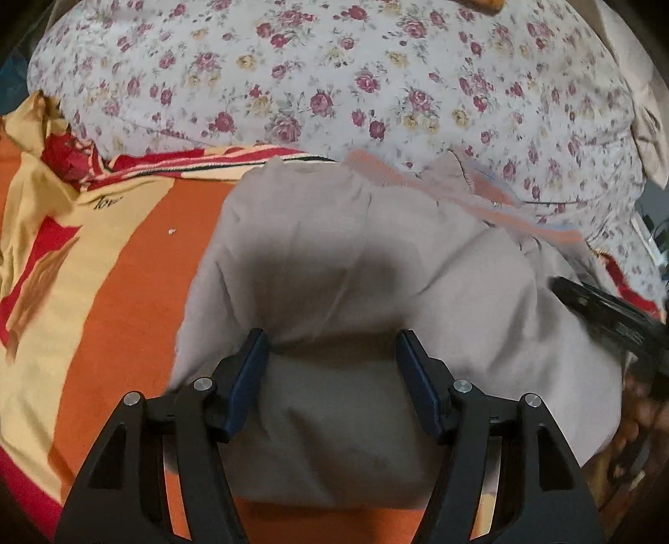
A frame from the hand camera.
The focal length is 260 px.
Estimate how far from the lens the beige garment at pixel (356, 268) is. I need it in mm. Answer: 123 millimeters.
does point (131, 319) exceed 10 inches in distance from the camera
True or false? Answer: False.
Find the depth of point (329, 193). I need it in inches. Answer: 6.3 inches.
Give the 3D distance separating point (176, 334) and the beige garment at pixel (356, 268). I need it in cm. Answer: 10.7 centimeters.
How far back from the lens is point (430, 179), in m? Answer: 0.252 meters.
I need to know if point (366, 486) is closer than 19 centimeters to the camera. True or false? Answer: True.
